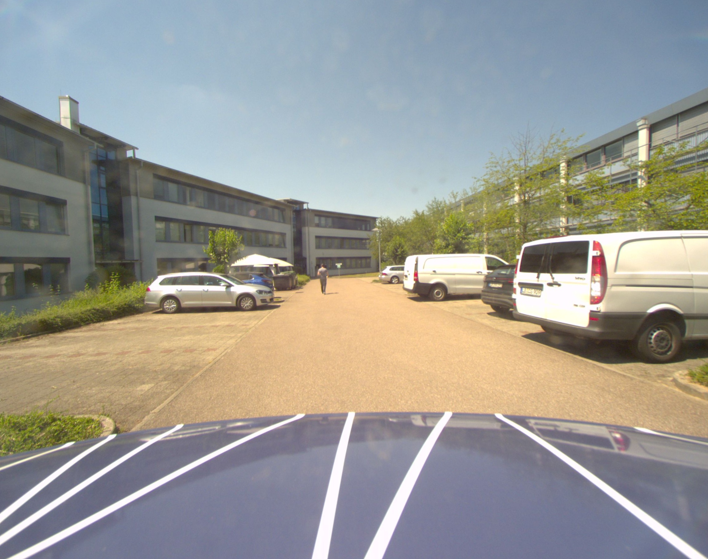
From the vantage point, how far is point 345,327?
7819 mm

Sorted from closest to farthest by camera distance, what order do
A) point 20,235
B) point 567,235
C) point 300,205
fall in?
point 20,235 → point 567,235 → point 300,205

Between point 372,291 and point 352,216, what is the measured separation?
32232 millimetres

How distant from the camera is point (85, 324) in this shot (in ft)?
27.6

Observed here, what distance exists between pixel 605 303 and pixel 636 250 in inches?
42.8

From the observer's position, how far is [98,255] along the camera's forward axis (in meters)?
18.7

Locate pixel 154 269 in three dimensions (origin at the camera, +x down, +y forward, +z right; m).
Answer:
(-0.75, 21.39, -15.06)

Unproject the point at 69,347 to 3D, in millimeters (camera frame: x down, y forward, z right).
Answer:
(1522, 6414, -6374)

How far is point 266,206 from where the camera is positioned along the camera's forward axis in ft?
110

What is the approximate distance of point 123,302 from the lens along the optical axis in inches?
398

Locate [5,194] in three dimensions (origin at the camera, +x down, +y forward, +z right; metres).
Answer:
(-3.90, 12.76, -15.87)

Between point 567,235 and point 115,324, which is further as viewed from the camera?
point 567,235

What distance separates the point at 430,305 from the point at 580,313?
22.7 ft

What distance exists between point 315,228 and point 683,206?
36984mm

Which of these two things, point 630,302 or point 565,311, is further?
point 565,311

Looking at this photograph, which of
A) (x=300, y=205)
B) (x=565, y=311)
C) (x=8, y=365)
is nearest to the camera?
(x=565, y=311)

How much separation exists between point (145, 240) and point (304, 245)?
73.7ft

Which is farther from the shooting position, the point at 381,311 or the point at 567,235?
the point at 567,235

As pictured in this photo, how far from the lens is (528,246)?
63.8 ft

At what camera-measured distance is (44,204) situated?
48.0 feet

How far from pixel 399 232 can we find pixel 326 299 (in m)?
21.9

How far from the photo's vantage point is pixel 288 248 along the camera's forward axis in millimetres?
37438

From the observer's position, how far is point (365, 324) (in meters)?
8.06
